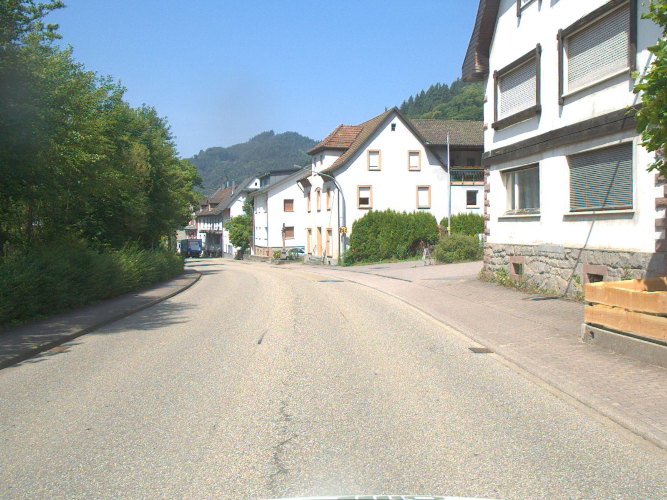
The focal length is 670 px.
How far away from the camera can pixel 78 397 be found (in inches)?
289

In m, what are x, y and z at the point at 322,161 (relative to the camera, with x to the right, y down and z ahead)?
(-0.98, -7.20, 57.41)

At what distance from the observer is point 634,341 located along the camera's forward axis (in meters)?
8.56

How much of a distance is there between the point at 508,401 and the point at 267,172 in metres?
72.4

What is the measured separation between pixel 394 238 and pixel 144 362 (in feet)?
131

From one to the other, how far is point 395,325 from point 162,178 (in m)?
28.1

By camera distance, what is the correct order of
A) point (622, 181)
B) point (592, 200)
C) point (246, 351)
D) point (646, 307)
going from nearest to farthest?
point (646, 307) < point (246, 351) < point (622, 181) < point (592, 200)

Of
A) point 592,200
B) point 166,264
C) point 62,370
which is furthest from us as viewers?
point 166,264

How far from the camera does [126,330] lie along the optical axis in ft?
44.2

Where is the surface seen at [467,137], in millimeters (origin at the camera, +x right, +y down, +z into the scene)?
(11245, -9026, 56089)

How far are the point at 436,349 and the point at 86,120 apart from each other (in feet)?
70.6

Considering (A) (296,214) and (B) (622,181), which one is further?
(A) (296,214)

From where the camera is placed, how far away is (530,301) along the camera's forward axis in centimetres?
1584

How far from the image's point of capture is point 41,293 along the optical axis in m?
14.7

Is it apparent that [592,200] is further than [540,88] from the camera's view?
No

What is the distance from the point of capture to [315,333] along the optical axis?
11.9 meters

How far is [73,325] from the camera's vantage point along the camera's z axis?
1368 cm

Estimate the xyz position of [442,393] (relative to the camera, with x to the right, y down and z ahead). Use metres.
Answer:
(1.16, 1.46, 7.15)

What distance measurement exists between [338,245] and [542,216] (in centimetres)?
3552

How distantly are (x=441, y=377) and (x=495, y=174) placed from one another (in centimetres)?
1397

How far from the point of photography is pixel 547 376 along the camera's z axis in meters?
8.05

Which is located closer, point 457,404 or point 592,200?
point 457,404

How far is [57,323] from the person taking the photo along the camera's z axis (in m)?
13.9
